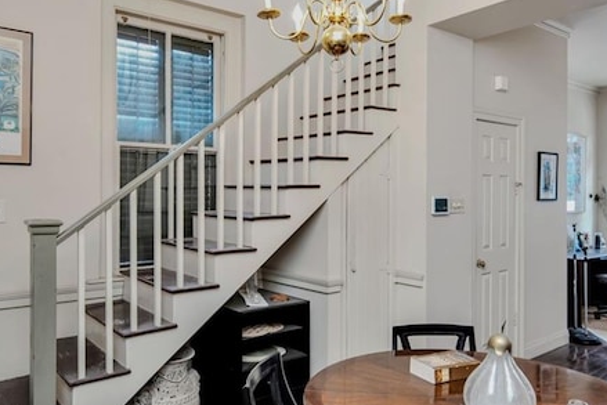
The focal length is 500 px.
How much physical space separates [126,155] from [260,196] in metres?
0.96

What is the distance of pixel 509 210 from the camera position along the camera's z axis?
4.16m

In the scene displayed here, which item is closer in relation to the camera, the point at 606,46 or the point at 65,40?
the point at 65,40

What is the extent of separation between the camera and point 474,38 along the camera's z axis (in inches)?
143

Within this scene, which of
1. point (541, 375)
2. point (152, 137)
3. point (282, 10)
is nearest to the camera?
point (541, 375)

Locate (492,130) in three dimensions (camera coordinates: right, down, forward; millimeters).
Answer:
(1530, -581, 3954)

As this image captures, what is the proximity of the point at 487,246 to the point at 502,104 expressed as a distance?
45.8 inches

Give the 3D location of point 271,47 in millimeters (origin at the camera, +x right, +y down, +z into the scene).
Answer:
(-247, -1224, 3927)

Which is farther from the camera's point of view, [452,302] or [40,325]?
[452,302]

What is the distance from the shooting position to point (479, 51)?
3.75 metres

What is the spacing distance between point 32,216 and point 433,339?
2.68 meters

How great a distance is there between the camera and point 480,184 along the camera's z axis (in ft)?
12.6

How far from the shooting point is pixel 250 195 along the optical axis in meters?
3.41

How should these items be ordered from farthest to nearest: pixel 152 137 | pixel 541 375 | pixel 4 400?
pixel 152 137 > pixel 4 400 > pixel 541 375

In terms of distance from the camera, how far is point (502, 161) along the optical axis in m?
4.06

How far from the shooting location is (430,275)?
3.37 m

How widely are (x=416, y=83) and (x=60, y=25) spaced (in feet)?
7.42

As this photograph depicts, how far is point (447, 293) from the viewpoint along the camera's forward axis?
11.5 ft

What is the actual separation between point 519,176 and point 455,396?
2896 millimetres

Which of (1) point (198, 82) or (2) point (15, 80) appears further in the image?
(1) point (198, 82)

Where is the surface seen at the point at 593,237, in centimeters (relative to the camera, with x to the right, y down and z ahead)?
(424, 50, 714)

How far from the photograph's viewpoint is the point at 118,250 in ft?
11.1

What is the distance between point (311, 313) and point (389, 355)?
125 centimetres
